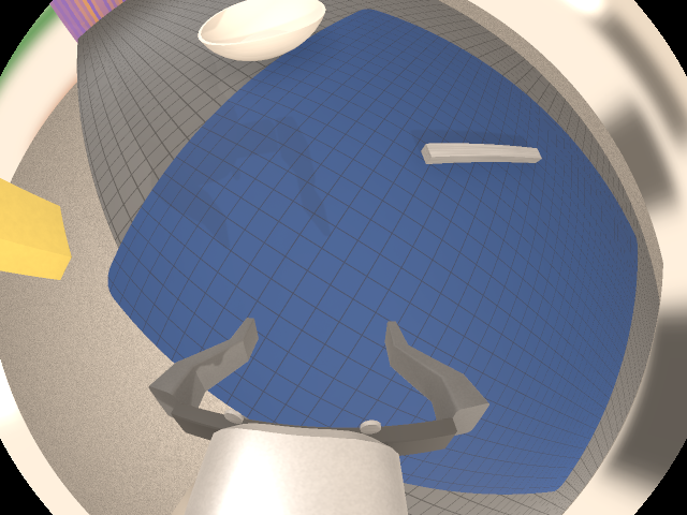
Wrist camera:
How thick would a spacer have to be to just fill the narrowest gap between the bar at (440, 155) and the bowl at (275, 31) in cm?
14
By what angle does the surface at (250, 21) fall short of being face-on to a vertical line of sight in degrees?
51
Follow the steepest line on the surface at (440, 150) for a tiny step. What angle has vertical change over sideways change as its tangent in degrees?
2
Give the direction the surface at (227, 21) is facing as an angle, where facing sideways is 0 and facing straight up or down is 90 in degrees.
27
